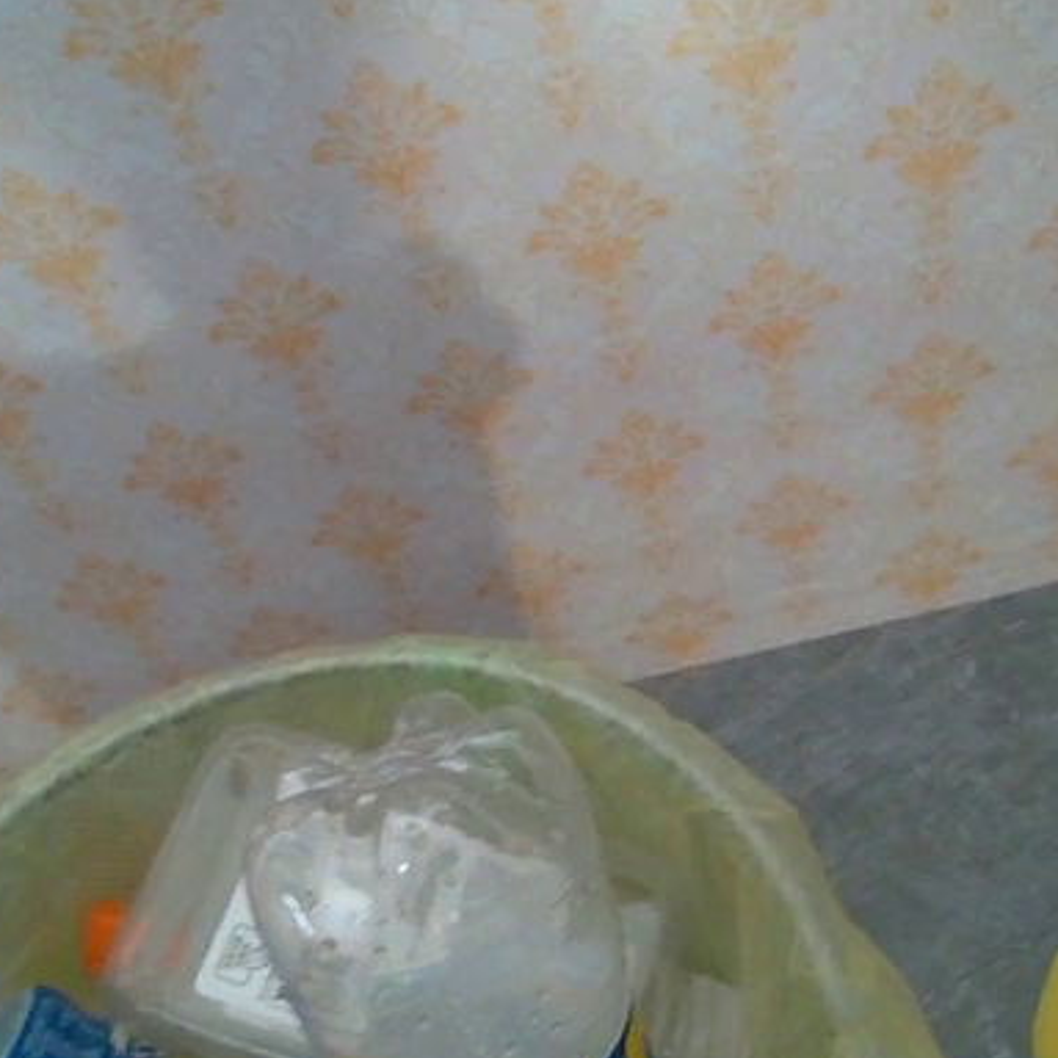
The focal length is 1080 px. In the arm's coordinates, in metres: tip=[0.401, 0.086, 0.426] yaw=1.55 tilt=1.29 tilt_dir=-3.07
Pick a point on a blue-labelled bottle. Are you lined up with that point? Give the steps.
Blue-labelled bottle: at (462, 951)
Spot straight below the gripper: below the picture
Error right in the picture ≈ -0.028 m
Error up in the picture ≈ 0.045 m
Picture right, in the arm's axes = (cos(yaw), sin(yaw)) = (cos(1.55), sin(1.55)) = (0.021, 1.000)
Picture up, in the arm's axes = (-sin(yaw), cos(yaw)) = (-1.000, 0.021)
Move = error right × picture right + error up × picture up = -0.028 × (0.021, 1.000) + 0.045 × (-1.000, 0.021) = (-0.046, -0.027) m
Target = tip + move = (0.401, 0.086) + (-0.046, -0.027) = (0.355, 0.059) m
Distance to move = √((-0.046)² + (-0.027)²) = 0.053 m
Lined up (within 0.02 m)? 0.053 ≥ 0.02, so no
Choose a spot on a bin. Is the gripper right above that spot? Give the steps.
Bin: at (711, 758)
Spot straight below the gripper: below the picture
Error right in the picture ≈ 0.016 m
Error up in the picture ≈ 0.117 m
Picture right, in the arm's axes = (cos(yaw), sin(yaw)) = (cos(1.55), sin(1.55)) = (0.021, 1.000)
Picture up, in the arm's axes = (-sin(yaw), cos(yaw)) = (-1.000, 0.021)
Move = error right × picture right + error up × picture up = 0.016 × (0.021, 1.000) + 0.117 × (-1.000, 0.021) = (-0.117, 0.018) m
Target = tip + move = (0.401, 0.086) + (-0.117, 0.018) = (0.284, 0.104) m
Distance to move = √((-0.117)² + 0.018²) = 0.118 m
Lined up (within 0.02 m)? 0.118 ≥ 0.02, so no
